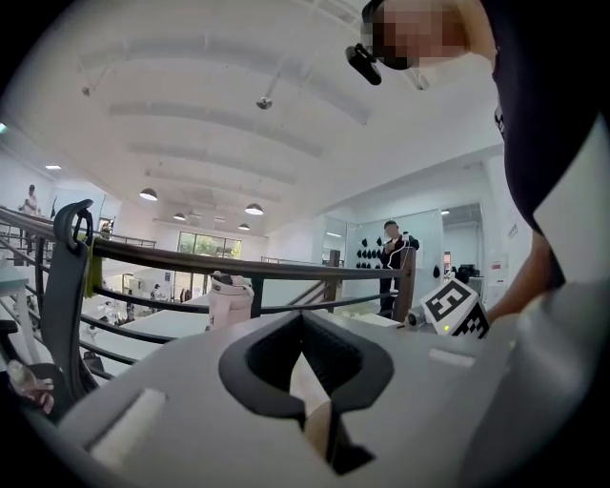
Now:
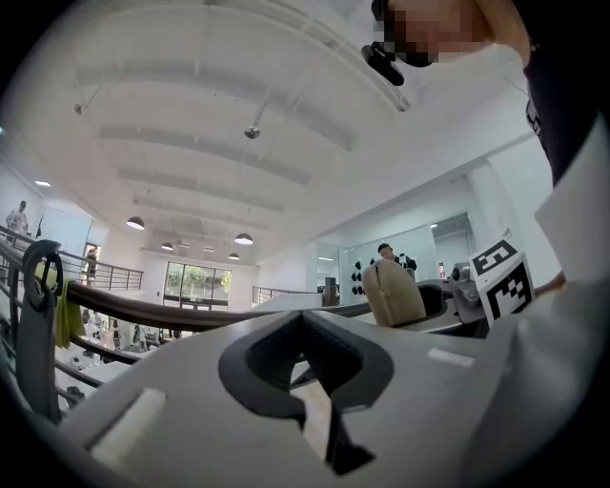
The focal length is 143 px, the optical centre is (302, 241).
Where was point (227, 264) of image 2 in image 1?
[237, 234]
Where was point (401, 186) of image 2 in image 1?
[413, 165]
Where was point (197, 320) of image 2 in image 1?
[210, 264]
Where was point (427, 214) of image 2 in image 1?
[438, 199]
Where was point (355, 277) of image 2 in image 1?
[360, 254]
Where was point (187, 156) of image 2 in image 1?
[198, 128]
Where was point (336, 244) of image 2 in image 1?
[345, 220]
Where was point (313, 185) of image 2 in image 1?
[325, 158]
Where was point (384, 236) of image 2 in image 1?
[393, 216]
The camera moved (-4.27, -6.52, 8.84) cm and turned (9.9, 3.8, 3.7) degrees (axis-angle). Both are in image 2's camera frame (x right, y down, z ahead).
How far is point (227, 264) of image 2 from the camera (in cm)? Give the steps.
Same point in image 1: (237, 234)
Lens distortion: small
Corrected for the turn = (237, 234) rotated by (-9.9, -3.8, -3.7) degrees = (225, 264)
Disparity in x = 225 - 227 = -2 px, too small to triangulate
Estimated depth ≈ 620.1 cm
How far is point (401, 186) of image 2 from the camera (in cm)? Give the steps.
Same point in image 1: (413, 165)
Lens distortion: too large to triangulate
Estimated depth ≈ 160.1 cm
